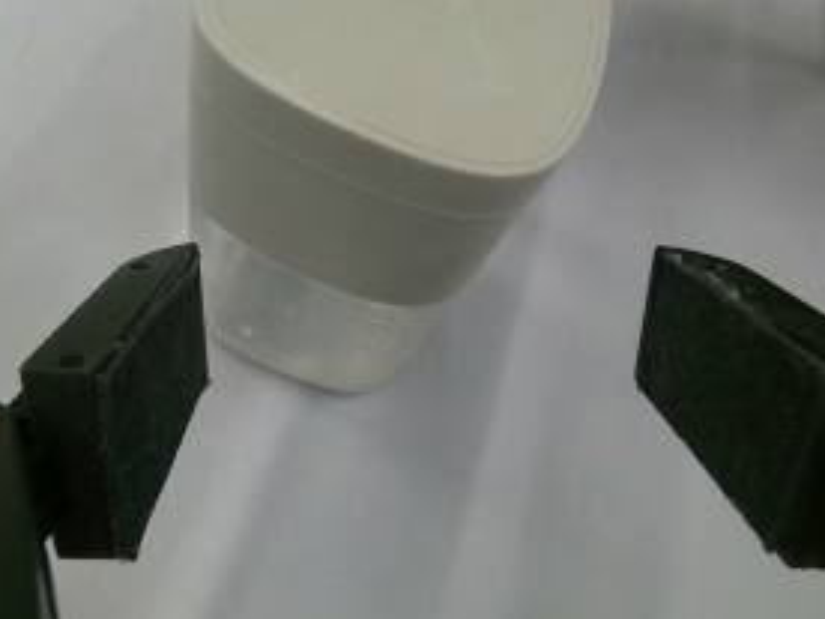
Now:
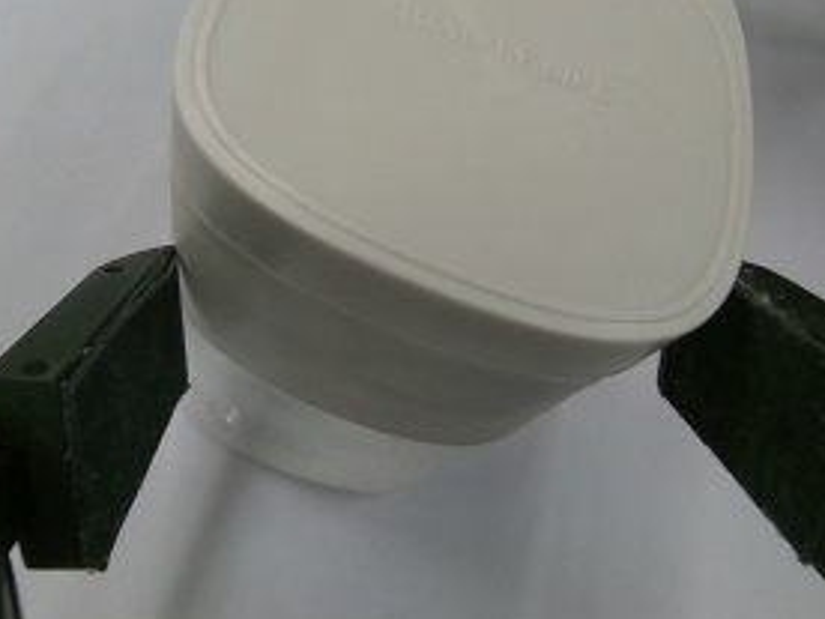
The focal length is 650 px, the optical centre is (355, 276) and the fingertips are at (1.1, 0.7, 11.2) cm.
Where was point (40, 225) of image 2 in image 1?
[81, 173]
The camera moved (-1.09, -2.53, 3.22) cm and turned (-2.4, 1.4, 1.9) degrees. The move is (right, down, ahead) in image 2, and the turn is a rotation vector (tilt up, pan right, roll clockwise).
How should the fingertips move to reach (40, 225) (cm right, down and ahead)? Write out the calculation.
Same point in image 1: (81, 173)
Lens distortion: small
Corrected for the turn = (81, 173) rotated by (2.4, -1.4, -1.9) degrees = (56, 153)
Disparity in y = 153 - 225 = -72 px
Pixels from centre = 153 - 276 = -123 px
Depth = (focal length * move down - pixels from centre * move ahead) / disparity = (650 * (-2.53) - (-123) * 3.22) / (-72) = (-1644.5 - (-396.06)) / (-72) = -1248.44 / (-72) = 17.3 cm
Right of the camera = (x - centre x) * depth / focal length = (40 - 355) * 17.3 / 650 = -8.4 cm
Down from the camera = (y - centre y) * depth / focal length = (225 - 276) * 17.3 / 650 = -1.4 cm
From the fingertips = (right, down, depth) - fingertips = (-8.4, -1.4, 17.3) - (1.1, 0.7, 11.2) = (-9.5, -2.1, 6.1) cm
Between the fingers? no
